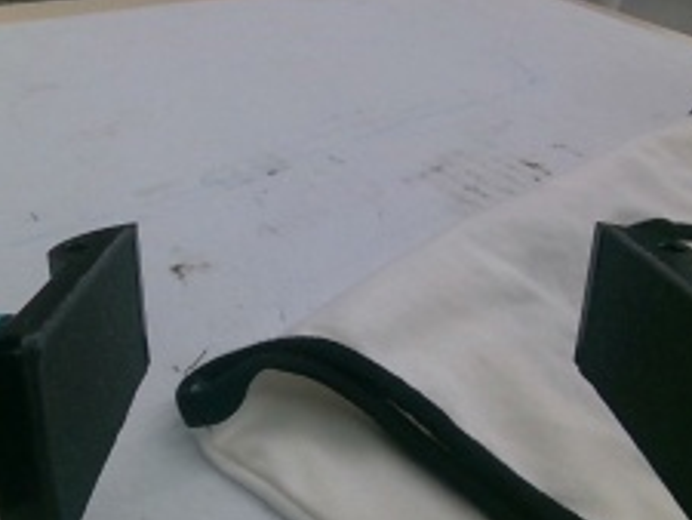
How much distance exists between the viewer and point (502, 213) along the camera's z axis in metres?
0.28

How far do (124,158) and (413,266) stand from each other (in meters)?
0.13

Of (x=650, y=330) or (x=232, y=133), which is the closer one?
(x=650, y=330)

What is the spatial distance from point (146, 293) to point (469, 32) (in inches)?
14.20

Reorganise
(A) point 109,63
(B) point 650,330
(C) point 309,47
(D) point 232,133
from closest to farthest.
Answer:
(B) point 650,330, (D) point 232,133, (A) point 109,63, (C) point 309,47

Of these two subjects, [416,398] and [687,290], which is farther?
[416,398]

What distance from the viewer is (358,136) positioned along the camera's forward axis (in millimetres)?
318

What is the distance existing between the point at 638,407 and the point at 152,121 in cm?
25.3

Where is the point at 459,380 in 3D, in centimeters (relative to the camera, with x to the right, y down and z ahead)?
(3.3, 3.5, 19.7)

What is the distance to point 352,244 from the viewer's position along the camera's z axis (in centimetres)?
24.5

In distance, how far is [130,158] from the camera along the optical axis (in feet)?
0.88

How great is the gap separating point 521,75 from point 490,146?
115 mm

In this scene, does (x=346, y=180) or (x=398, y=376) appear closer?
(x=398, y=376)

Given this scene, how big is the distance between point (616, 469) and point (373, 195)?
0.14 meters

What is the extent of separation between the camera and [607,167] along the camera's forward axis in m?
0.33

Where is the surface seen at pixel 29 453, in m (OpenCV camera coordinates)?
(-0.034, 0.021, 0.070)

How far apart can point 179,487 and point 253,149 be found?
0.560 ft

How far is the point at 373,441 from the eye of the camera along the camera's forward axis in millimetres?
174

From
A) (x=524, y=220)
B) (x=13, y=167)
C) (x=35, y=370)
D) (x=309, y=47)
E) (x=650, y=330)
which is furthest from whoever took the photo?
(x=309, y=47)

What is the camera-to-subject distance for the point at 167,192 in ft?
0.83

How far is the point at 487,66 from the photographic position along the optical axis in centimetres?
42.8

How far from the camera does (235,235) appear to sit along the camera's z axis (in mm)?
238

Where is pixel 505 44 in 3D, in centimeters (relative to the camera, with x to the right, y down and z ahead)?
(11.1, -15.1, 47.4)
